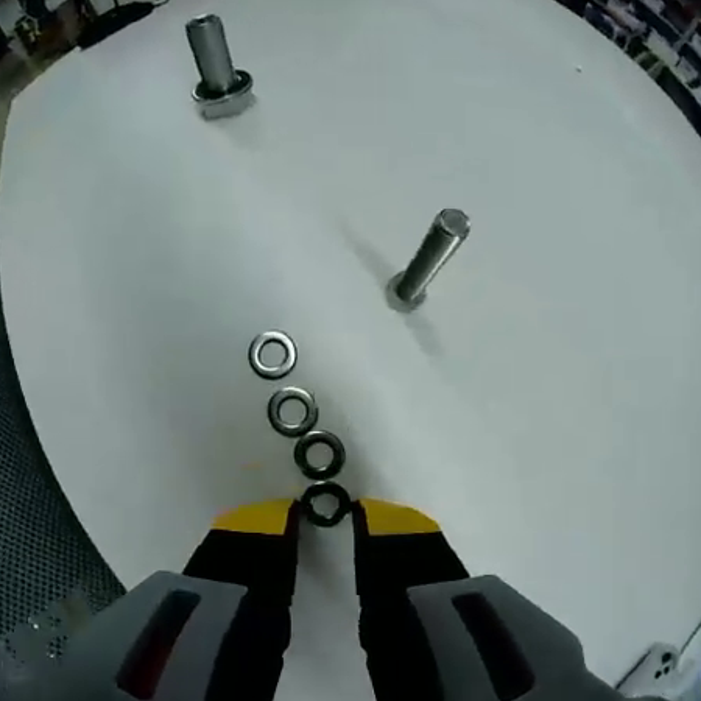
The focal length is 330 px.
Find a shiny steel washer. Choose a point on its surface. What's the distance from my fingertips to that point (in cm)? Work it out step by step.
Where the fingertips would meet: pixel (340, 491), depth: about 12.8 cm
Shiny steel washer: pixel (273, 373), depth: about 12.7 cm
Ahead = object depth - fingertip depth = 12.7 - 12.8 = -0.1 cm
Right of the fingertips: about -2.7 cm
Down from the fingertips: about -4.9 cm
Straight-line distance = sqrt(ahead^2 + right^2 + down^2) = sqrt((-0.1)^2 + (-2.7)^2 + (-4.9)^2) = 5.6 cm
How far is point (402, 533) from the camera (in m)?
0.081
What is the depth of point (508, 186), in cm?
14.0
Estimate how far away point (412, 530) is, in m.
0.083
